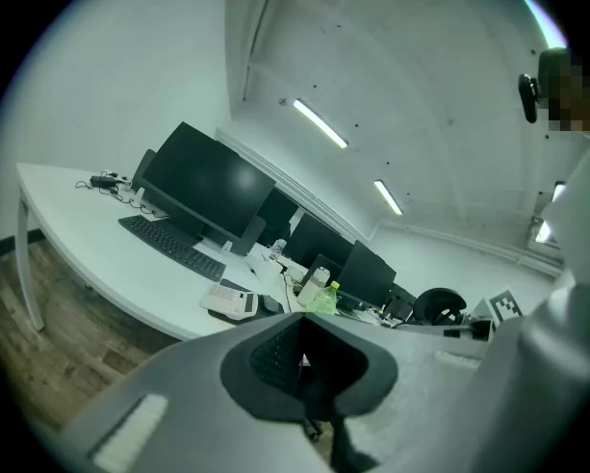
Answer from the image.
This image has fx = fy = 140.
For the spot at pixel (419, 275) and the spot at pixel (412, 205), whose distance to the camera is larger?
spot at pixel (412, 205)
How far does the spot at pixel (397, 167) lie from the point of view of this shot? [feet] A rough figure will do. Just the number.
8
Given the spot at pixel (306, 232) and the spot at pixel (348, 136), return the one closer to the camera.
spot at pixel (306, 232)
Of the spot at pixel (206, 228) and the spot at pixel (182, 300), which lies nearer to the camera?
spot at pixel (182, 300)
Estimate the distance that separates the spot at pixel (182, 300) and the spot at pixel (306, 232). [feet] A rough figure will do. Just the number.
3
